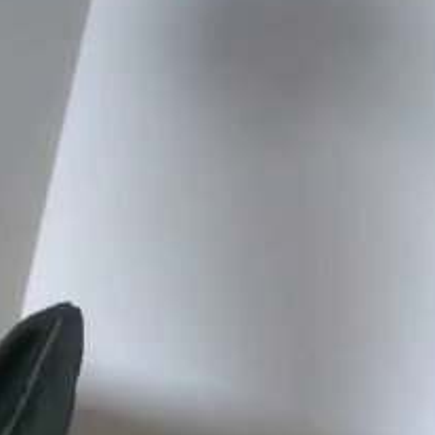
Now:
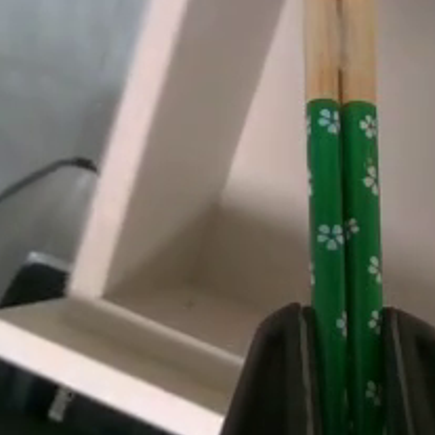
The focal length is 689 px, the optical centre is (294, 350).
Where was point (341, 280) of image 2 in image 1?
moved
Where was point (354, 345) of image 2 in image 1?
moved
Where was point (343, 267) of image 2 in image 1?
moved
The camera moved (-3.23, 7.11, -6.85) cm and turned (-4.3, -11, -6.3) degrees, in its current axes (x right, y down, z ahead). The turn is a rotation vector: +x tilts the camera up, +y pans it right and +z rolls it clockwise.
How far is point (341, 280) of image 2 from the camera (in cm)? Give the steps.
Same point in image 1: it moved, so can't triangulate
Estimated depth ≈ 14.1 cm
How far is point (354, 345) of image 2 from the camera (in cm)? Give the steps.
Same point in image 1: it moved, so can't triangulate
Estimated depth ≈ 13.9 cm
